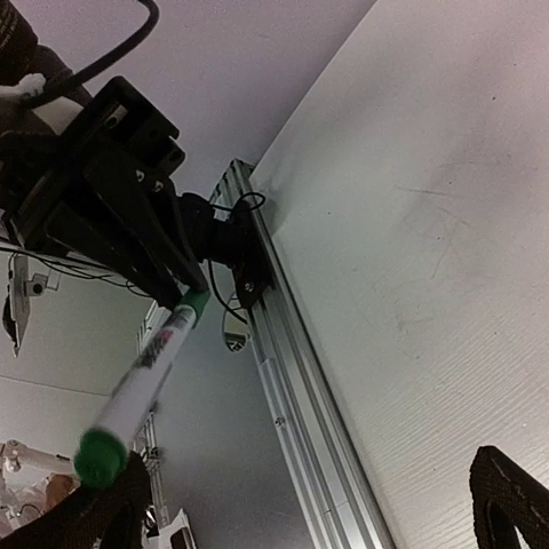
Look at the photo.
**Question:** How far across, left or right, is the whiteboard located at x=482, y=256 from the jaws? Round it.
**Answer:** Looks like 14 centimetres right.

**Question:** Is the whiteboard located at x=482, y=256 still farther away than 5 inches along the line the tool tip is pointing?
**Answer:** yep

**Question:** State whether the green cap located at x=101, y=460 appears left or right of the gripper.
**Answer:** Hmm, left.

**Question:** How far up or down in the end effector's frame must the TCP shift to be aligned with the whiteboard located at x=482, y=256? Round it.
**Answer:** You'd move 4 centimetres down.

